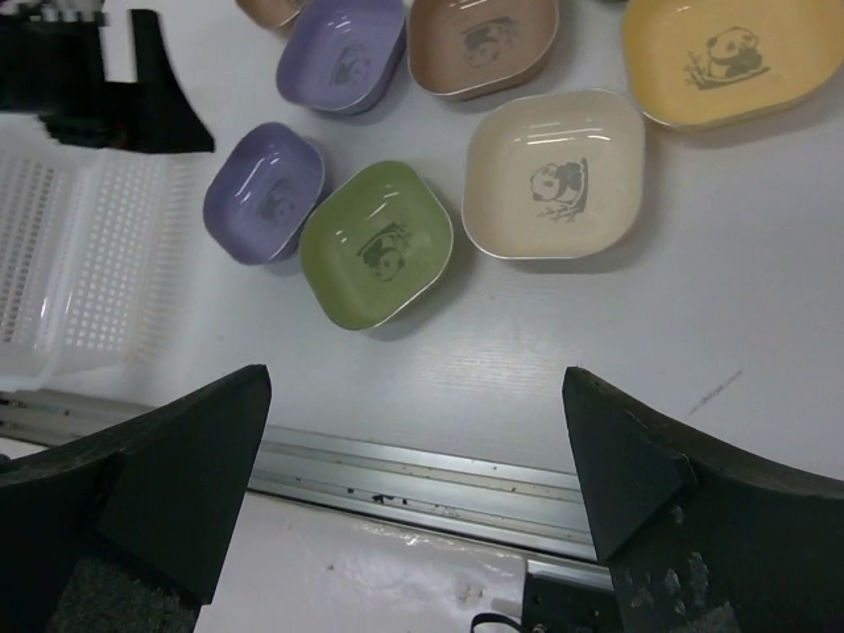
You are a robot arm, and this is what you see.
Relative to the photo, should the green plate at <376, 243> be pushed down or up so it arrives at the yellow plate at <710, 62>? up
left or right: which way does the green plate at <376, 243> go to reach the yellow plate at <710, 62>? right
